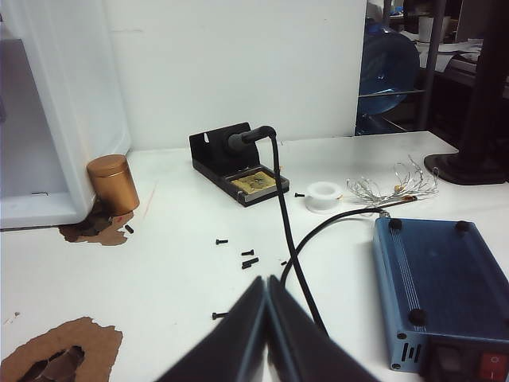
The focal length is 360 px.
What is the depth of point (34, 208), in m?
0.461
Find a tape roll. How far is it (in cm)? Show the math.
Location: (324, 194)
Opposite edges: (307, 193), (339, 201)
Size in the image = √((339 - 307)² + (201 - 193)²) = 33 px
Physical size ≈ 4.5 cm
Distance = focal length × physical size / size in the image = 360 × 4.5 / 33 = 49.1 cm
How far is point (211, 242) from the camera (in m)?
0.417
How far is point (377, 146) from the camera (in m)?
0.676
